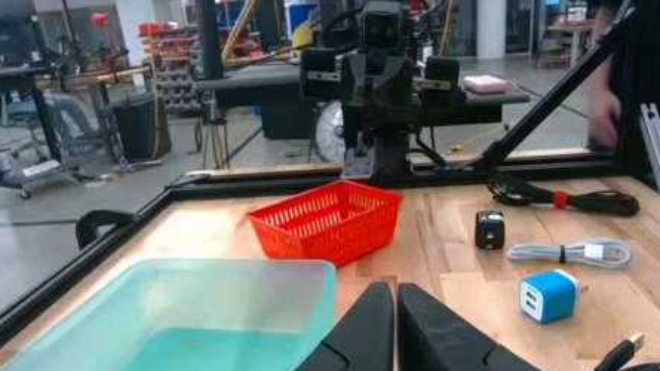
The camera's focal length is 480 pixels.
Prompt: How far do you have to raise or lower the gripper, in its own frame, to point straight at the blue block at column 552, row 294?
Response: Move the gripper 13.7 centimeters down.

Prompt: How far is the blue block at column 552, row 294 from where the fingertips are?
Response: It measures 32.8 centimeters.

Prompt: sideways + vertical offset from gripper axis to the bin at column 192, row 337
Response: Go 15.0 centimeters to the left and 18.6 centimeters down.

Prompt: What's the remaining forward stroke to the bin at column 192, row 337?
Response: 26.4 centimeters along the approach axis.

